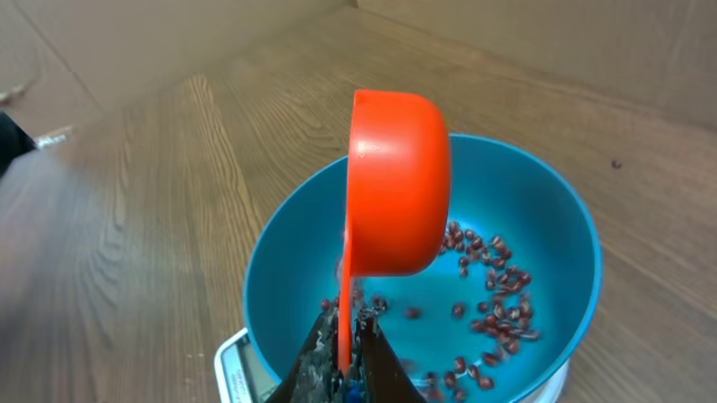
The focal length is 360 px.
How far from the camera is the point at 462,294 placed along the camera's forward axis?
0.213m

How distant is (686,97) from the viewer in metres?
0.312

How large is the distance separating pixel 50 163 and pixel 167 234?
0.468m

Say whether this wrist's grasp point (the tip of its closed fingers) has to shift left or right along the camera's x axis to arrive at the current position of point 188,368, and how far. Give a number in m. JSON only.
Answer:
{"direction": "left", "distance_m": 0.129}

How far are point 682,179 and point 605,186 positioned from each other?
0.051m

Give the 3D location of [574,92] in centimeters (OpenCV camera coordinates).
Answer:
(23.4, -11.5, 38.8)

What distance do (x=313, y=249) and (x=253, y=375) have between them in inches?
3.70

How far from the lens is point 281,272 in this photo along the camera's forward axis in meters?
0.214

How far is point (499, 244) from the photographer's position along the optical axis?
0.731 ft

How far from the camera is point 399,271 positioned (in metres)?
0.109

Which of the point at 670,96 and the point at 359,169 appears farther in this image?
the point at 670,96

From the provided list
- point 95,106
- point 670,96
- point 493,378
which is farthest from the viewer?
point 95,106

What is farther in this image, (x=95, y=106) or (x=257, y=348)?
(x=95, y=106)

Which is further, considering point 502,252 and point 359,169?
point 502,252

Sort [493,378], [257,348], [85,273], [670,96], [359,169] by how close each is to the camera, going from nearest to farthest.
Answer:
1. [359,169]
2. [257,348]
3. [493,378]
4. [670,96]
5. [85,273]

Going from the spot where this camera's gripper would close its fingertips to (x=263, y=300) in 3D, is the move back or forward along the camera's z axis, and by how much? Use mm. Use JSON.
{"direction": "forward", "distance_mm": 96}

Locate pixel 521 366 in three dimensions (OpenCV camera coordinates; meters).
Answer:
(0.079, 0.080, 0.173)

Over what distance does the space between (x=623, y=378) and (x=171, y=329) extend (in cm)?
32.6

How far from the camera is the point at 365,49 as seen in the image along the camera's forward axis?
0.638 metres

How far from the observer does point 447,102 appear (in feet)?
1.454

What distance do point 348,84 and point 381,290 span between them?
1.316ft

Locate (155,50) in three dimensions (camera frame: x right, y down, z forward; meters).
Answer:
(-0.430, -0.319, 0.774)

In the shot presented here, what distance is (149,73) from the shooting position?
2.600 feet

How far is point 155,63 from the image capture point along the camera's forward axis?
786mm

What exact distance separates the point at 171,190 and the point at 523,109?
0.442 meters

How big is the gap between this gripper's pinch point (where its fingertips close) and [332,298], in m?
0.147

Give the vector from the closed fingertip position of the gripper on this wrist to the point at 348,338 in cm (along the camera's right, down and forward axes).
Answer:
(-0.1, -0.6, -1.8)
